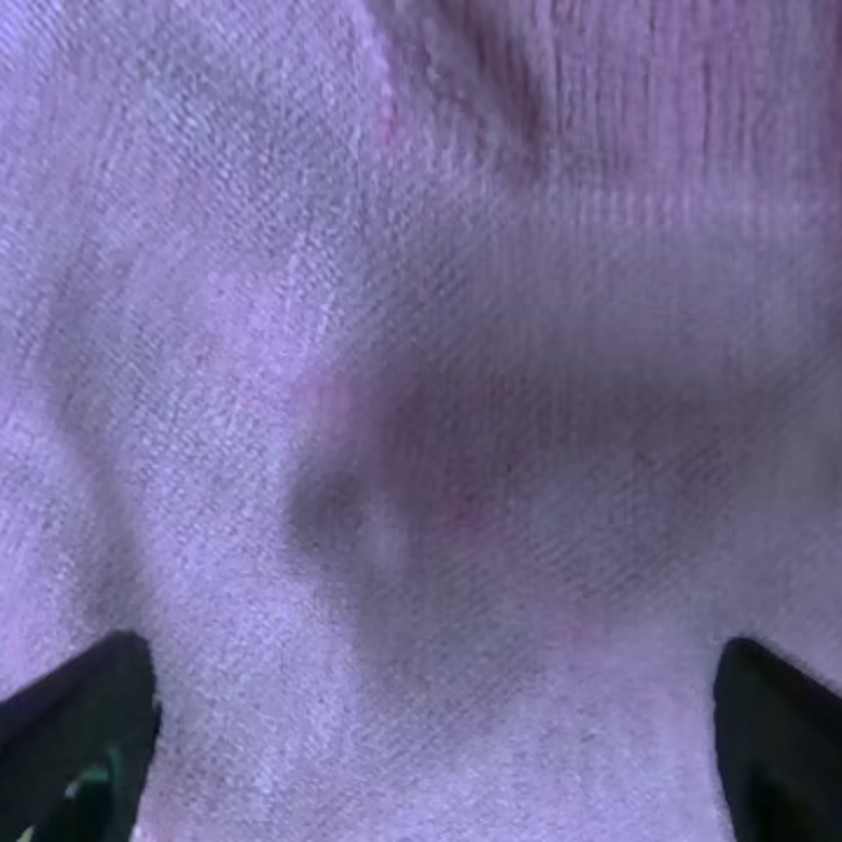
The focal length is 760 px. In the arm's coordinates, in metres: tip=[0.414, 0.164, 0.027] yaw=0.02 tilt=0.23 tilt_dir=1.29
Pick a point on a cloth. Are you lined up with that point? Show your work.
Cloth: pixel (445, 352)
Going straight down, the gripper lands at: (412, 581)
Offset right in the picture: about 0.005 m
Offset up in the picture: about 0.040 m
Picture right, in the arm's axes = (cos(yaw), sin(yaw)) = (cos(0.02), sin(0.02)) = (1.000, 0.020)
Picture up, in the arm's axes = (-sin(yaw), cos(yaw)) = (-0.020, 1.000)
Move = offset right * picture right + offset up * picture up = 0.005 * (1.000, 0.020) + 0.040 * (-0.020, 1.000) = (0.004, 0.040) m
Target = tip + move = (0.414, 0.164) + (0.004, 0.040) = (0.418, 0.204) m
Length of the move = sqrt(0.004^2 + 0.040^2) = 0.040 m
Lined up (within 0.02 m)? 0.040 >= 0.02, so no
